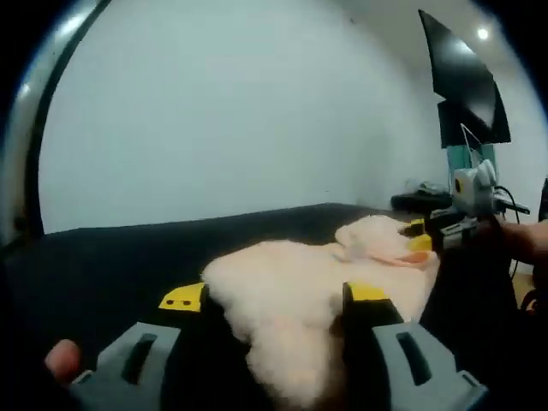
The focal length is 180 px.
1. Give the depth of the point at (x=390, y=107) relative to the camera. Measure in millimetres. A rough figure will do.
1018 mm
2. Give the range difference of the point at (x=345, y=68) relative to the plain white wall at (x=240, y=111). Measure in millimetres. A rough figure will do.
236 mm
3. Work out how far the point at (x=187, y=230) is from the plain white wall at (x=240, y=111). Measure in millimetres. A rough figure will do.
404 mm
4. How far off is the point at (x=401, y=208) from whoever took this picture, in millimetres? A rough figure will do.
1122 mm
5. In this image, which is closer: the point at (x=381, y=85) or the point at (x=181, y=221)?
the point at (x=181, y=221)
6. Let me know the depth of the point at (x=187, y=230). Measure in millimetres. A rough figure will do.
366 mm
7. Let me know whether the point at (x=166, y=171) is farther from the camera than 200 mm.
yes
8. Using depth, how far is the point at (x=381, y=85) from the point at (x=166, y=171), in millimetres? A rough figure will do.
1420 mm
